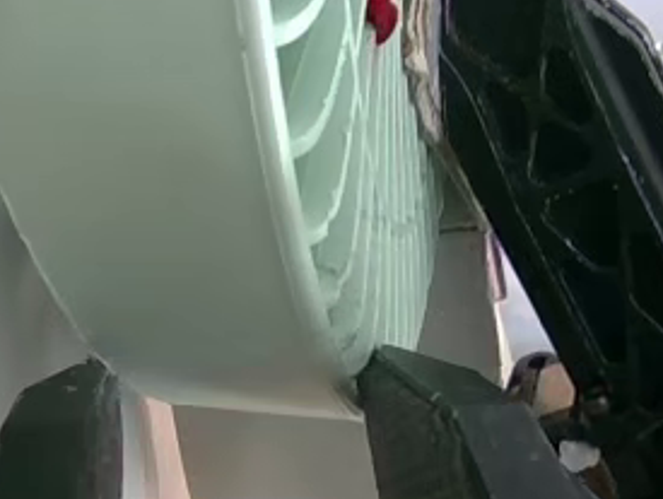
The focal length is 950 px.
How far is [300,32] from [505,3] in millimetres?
76

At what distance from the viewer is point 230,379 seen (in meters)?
0.09

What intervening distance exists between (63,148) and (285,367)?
2.8 centimetres

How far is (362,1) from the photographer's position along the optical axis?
99 millimetres

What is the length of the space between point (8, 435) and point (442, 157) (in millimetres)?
98

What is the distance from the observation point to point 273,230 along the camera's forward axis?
0.227 feet

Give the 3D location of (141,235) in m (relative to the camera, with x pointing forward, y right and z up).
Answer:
(0.070, -0.014, 0.001)

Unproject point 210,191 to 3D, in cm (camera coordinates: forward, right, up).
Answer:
(6.7, -0.8, 0.4)

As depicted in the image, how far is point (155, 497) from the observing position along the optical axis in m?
0.22

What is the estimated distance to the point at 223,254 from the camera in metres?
0.07

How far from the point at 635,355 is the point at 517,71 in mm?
44

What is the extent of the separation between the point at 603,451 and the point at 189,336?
0.301ft

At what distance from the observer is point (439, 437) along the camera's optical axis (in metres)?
0.07

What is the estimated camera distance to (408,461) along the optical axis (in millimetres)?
82

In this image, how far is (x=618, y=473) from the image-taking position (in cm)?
15.1

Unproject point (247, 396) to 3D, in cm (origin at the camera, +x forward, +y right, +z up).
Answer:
(9.1, -0.8, -1.4)

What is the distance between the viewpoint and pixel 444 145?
5.98 inches
